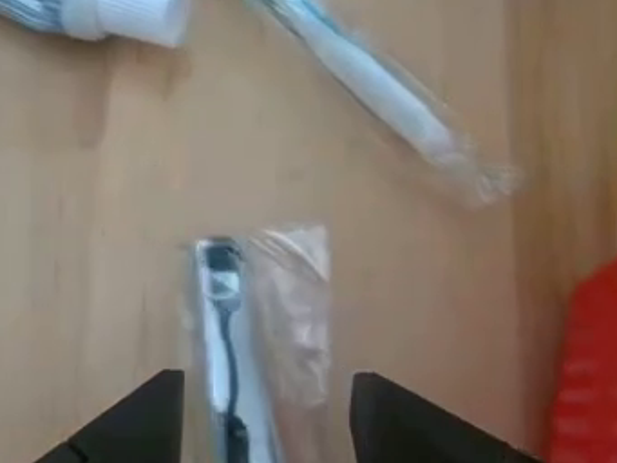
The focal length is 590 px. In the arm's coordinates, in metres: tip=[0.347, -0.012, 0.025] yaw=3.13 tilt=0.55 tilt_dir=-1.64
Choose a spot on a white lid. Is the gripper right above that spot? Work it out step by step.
White lid: pixel (142, 0)
Where the gripper would land: (264, 394)
Gap right in the picture ≈ -0.031 m
Gap up in the picture ≈ 0.095 m
Picture right, in the arm's axes = (cos(yaw), sin(yaw)) = (cos(3.13), sin(3.13)) = (-1.000, 0.012)
Picture up, in the arm's axes = (-sin(yaw), cos(yaw)) = (-0.012, -1.000)
Move = gap right × picture right + gap up × picture up = -0.031 × (-1.000, 0.012) + 0.095 × (-0.012, -1.000) = (0.030, -0.095) m
Target = tip + move = (0.347, -0.012) + (0.030, -0.095) = (0.377, -0.107) m
Length of the move = √(0.030² + (-0.095)²) = 0.100 m
Lined up (within 0.02 m)? 0.100 ≥ 0.02, so no
